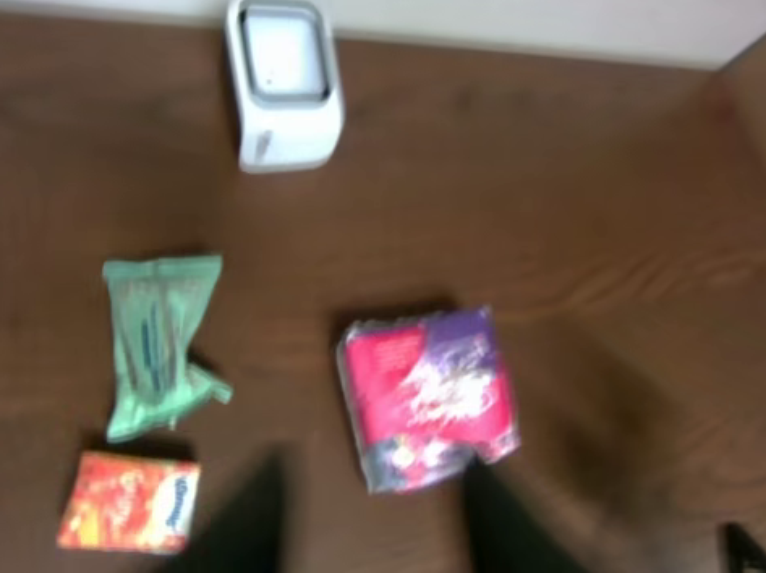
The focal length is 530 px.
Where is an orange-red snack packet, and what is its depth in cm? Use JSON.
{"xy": [130, 507], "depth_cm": 32.5}
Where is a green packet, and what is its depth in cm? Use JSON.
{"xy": [159, 288], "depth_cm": 36.4}
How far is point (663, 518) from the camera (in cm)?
50.3
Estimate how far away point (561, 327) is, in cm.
53.9
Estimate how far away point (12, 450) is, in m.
0.337
